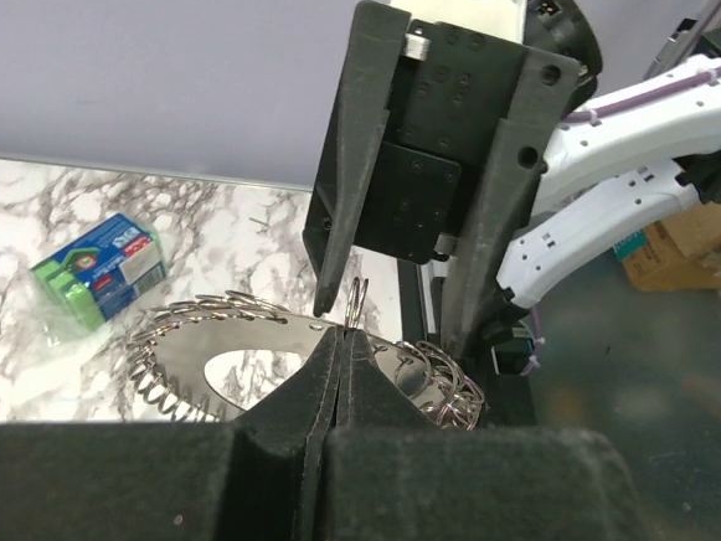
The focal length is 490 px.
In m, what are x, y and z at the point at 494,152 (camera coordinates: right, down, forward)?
(0.051, -0.045, 0.183)

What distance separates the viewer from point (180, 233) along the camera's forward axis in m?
0.670

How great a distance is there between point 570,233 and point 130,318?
19.83 inches

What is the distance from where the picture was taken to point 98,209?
0.669 meters

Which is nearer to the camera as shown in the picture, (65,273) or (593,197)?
(593,197)

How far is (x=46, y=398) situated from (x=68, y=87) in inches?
16.39

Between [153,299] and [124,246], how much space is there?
0.082 m

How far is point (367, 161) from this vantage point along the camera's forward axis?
0.178 metres

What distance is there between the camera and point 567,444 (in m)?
0.032

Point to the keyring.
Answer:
(252, 359)

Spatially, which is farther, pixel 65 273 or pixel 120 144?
pixel 120 144

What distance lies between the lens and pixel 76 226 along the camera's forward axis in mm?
647

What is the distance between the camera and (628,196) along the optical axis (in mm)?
444

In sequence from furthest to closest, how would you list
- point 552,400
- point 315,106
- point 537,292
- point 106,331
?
point 315,106 → point 552,400 → point 106,331 → point 537,292

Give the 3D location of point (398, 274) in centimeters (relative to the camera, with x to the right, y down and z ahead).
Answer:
(5.5, 0.6, 69.6)

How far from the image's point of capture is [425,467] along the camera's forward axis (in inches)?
1.24

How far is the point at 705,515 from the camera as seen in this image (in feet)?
1.839

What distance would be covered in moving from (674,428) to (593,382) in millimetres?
116
